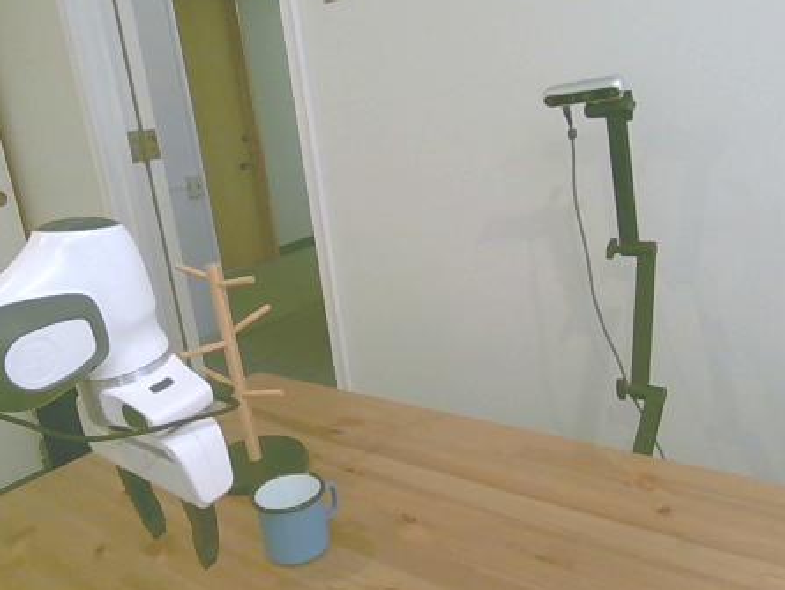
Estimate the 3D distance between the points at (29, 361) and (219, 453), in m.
0.176
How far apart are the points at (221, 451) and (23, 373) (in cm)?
17.6
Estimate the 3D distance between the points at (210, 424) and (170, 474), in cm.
6.4
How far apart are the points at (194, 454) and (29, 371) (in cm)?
15.0
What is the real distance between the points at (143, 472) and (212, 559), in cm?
11.0
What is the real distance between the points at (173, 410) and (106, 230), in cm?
15.9
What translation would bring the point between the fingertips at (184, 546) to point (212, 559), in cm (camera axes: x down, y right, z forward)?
0.1, 3.6, -3.2
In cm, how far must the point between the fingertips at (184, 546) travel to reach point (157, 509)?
4.9
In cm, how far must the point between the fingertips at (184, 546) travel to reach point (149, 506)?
5.6
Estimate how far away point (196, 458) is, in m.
0.590
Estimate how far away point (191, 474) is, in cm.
58.7
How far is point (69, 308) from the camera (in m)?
0.536
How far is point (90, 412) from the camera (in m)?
0.617
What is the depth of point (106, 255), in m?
0.570
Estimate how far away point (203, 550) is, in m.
0.664
